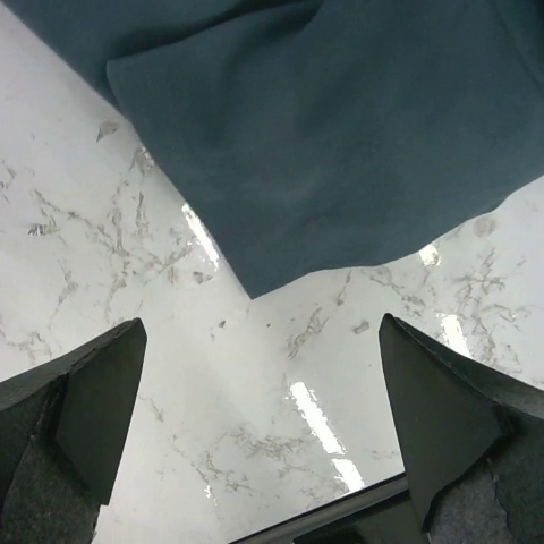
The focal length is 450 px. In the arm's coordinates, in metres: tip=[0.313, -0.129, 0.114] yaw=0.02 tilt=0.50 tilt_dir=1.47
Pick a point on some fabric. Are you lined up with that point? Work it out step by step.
Fabric: at (330, 133)
Spot straight below the gripper: (250, 245)
Gap right in the image ≈ 0.039 m
Gap up in the image ≈ 0.055 m
Image right, in the arm's axes = (cos(yaw), sin(yaw)) = (cos(0.02), sin(0.02)) = (1.000, 0.020)
Image up, in the arm's axes = (-sin(yaw), cos(yaw)) = (-0.020, 1.000)
Move = gap right × image right + gap up × image up = 0.039 × (1.000, 0.020) + 0.055 × (-0.020, 1.000) = (0.038, 0.056) m
Target = tip + move = (0.313, -0.129) + (0.038, 0.056) = (0.351, -0.073) m
Distance to move = √(0.038² + 0.056²) = 0.068 m
Lined up (within 0.02 m)? 0.068 ≥ 0.02, so no
